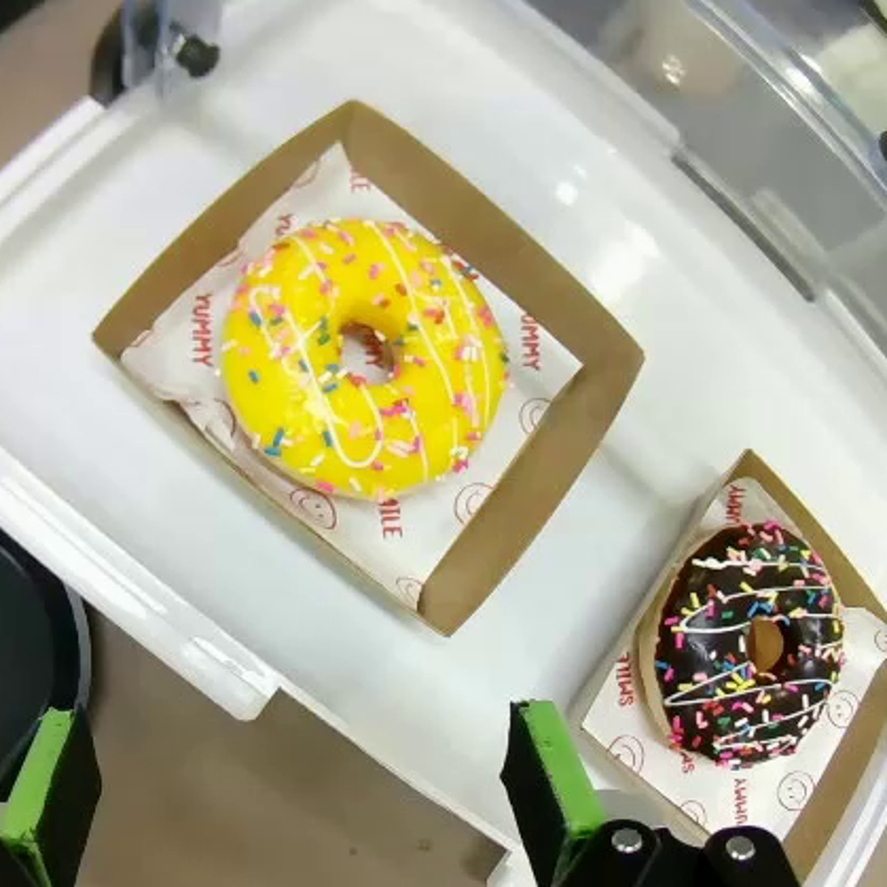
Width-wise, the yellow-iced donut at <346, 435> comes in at 87 millimeters.
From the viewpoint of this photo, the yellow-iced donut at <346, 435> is 225 millimeters away.
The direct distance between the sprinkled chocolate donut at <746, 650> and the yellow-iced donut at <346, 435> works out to 161 millimeters.
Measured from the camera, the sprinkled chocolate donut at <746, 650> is 243 millimeters away.
